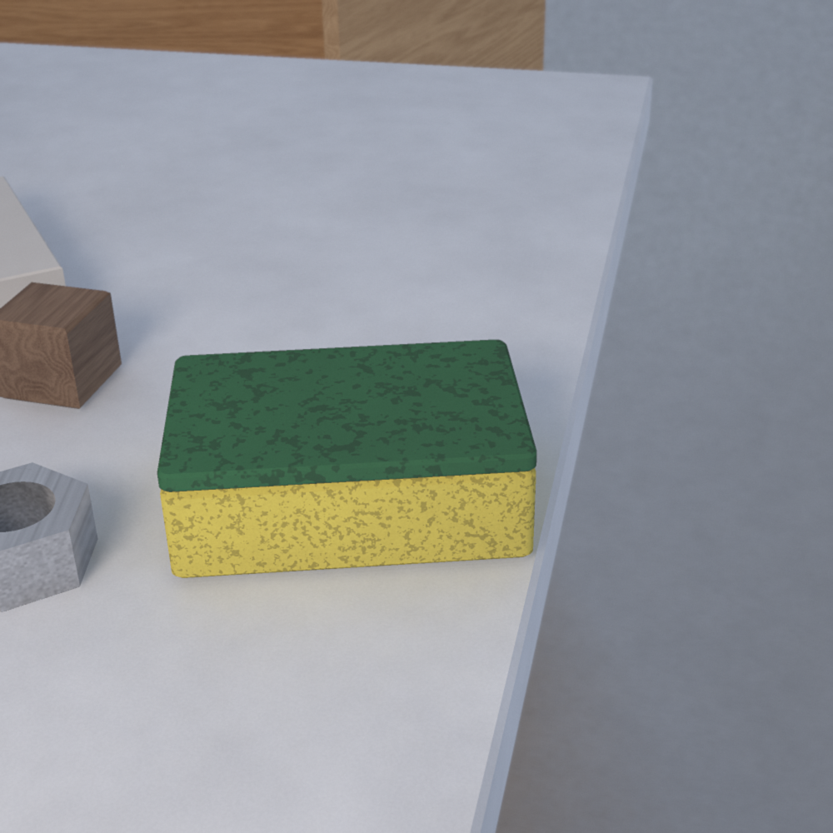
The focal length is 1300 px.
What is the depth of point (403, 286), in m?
0.530
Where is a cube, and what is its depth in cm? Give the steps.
Position in the image: (57, 344)
Endpoints: (60, 286), (60, 406)
Span in pixels = 406 - 286 = 120 px
Actual span ≈ 4.3 cm
Distance from the camera = focal length * actual span / span in pixels = 1300 * 4.3 / 120 = 46.6 cm
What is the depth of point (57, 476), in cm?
38.1
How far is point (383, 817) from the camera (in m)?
0.298
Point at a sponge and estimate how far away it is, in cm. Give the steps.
Position in the image: (346, 459)
Endpoints: (157, 468), (535, 445)
Span in pixels = sqrt((535 - 157)^2 + (468 - 445)^2) = 379 px
Actual span ≈ 10.4 cm
Distance from the camera = focal length * actual span / span in pixels = 1300 * 10.4 / 379 = 35.7 cm
